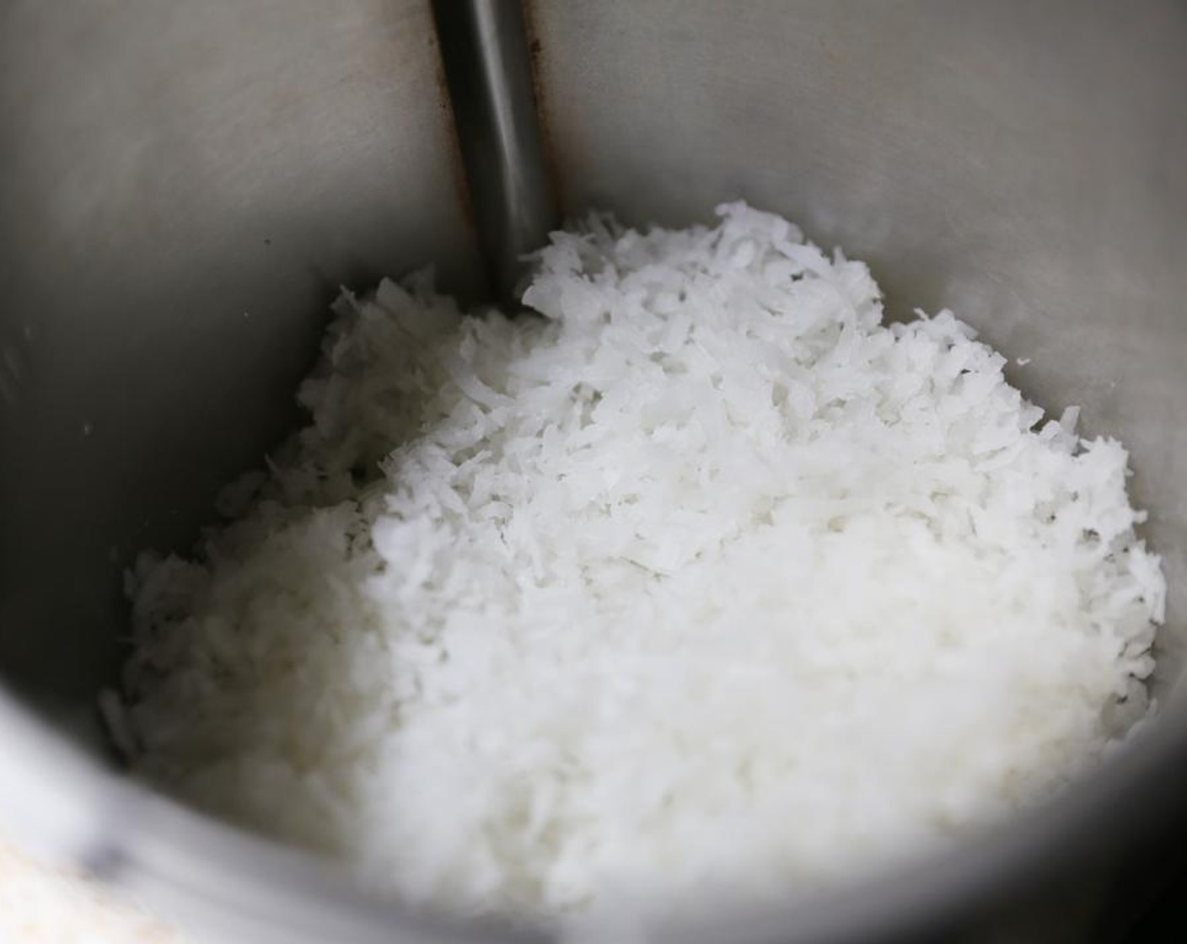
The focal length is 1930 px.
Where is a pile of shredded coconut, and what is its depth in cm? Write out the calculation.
Pixel: (648, 588)
Endpoints: (136, 645), (1132, 531)
Size in the image = sqrt((1132 - 136)^2 + (645 - 531)^2) = 1003 px
Real size: about 12.0 cm
Depth = focal length * real size / size in the image = 1930 * 12.0 / 1003 = 23.1 cm
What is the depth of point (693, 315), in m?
0.257
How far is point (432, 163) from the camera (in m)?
0.263
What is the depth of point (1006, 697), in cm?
21.6
